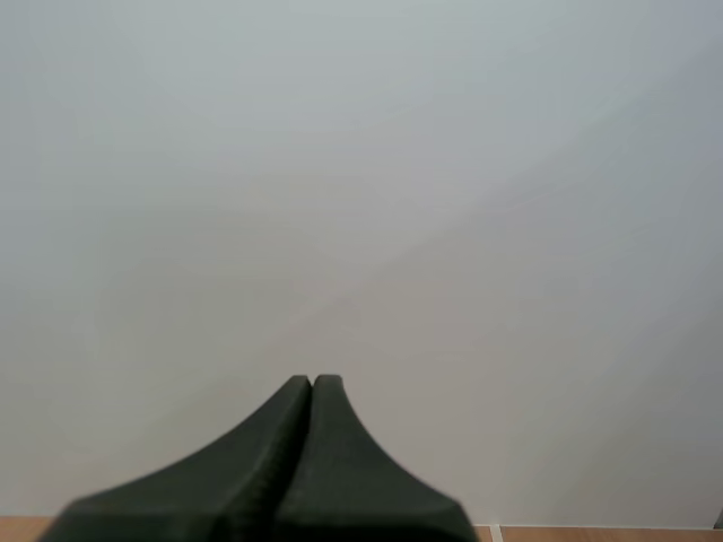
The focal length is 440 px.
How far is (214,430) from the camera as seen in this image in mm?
464

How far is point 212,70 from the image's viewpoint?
29.6 centimetres

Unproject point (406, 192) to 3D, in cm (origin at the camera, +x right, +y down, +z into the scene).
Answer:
(3.2, -6.4, 33.6)

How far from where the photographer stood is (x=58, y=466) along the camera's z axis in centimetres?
49.9

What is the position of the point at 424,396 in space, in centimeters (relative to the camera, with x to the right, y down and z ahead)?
(5.9, 12.0, 43.1)

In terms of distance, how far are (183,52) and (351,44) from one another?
0.371 feet

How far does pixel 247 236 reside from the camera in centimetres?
35.6

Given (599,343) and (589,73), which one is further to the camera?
(599,343)

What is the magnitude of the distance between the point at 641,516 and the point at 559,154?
0.449 metres

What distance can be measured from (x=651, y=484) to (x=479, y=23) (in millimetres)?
506

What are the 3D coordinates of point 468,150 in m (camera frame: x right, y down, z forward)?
(0.076, -0.091, 0.320)

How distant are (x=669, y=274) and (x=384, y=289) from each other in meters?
0.240

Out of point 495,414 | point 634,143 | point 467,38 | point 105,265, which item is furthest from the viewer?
point 495,414

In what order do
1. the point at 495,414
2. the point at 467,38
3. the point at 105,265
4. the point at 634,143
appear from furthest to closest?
1. the point at 495,414
2. the point at 105,265
3. the point at 634,143
4. the point at 467,38

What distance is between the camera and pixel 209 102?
0.306 metres

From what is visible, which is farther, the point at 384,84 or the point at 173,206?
the point at 173,206

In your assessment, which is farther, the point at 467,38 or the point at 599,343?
the point at 599,343

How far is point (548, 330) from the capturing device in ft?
1.285

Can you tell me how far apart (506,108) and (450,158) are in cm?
5.1

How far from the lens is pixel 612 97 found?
0.301 m

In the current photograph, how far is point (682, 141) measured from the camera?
315mm

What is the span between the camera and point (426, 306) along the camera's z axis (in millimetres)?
383

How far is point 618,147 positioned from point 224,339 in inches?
14.29
